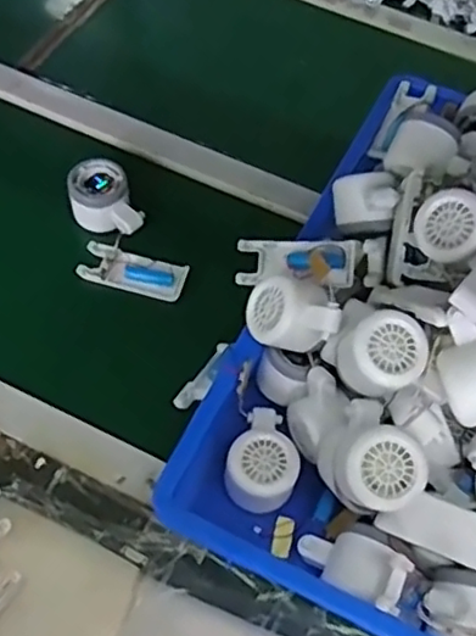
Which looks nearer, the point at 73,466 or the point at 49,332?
the point at 73,466

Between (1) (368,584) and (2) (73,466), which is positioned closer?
(1) (368,584)

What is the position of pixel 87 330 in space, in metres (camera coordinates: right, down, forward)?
(-0.170, 0.015, 0.810)

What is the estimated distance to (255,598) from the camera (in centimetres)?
56.2

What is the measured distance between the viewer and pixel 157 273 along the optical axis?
71.4 centimetres

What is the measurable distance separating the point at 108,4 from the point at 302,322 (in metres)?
0.635

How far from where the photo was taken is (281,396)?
2.022 feet

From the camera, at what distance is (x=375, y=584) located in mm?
513

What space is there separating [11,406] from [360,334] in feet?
1.059

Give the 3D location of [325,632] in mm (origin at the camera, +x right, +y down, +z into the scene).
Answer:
(69, 248, 556)

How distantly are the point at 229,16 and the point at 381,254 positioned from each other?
0.516 meters

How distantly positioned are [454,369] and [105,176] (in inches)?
15.94

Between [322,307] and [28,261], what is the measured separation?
408 mm

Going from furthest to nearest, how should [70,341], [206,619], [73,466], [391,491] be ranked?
[70,341], [73,466], [206,619], [391,491]

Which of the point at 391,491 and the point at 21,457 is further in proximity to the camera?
the point at 21,457

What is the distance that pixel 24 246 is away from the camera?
0.820 m

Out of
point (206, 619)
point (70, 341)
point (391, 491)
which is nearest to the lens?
point (391, 491)

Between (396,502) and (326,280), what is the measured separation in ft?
0.606

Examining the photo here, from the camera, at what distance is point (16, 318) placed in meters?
0.802

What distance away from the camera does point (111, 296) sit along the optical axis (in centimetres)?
81.7

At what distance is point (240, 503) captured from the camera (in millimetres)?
583

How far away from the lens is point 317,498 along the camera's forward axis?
0.590 metres

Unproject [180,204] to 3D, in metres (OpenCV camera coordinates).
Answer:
(-0.070, -0.139, 0.882)
